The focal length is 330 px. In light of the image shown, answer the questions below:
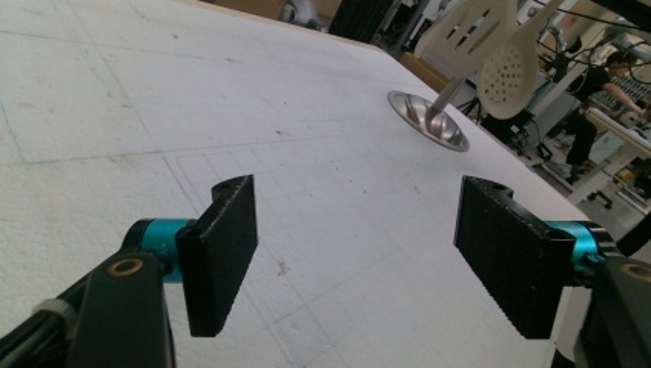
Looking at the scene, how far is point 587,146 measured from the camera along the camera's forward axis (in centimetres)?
304.2

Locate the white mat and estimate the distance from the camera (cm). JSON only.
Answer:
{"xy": [154, 92], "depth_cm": 24.4}

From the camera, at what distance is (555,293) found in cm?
7.0

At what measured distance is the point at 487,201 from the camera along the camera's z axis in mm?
89

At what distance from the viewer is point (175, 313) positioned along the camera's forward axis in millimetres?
129

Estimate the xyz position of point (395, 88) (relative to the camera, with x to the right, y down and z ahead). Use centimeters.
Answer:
(12.2, -16.2, 57.1)

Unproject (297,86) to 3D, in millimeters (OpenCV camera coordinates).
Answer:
(-30, -108, 374)

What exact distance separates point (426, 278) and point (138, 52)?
0.288 m

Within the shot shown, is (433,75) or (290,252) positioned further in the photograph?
(433,75)

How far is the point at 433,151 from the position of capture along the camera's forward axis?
0.433 metres

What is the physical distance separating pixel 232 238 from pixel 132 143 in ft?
0.500

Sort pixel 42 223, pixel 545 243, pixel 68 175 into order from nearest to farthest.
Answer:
pixel 545 243 → pixel 42 223 → pixel 68 175

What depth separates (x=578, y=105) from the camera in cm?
285.1

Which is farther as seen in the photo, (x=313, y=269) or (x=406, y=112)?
(x=406, y=112)

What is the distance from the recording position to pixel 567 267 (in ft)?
0.224

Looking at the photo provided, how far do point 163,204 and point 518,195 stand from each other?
46.6 centimetres

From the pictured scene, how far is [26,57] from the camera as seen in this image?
0.685 ft

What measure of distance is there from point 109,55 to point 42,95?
0.245ft
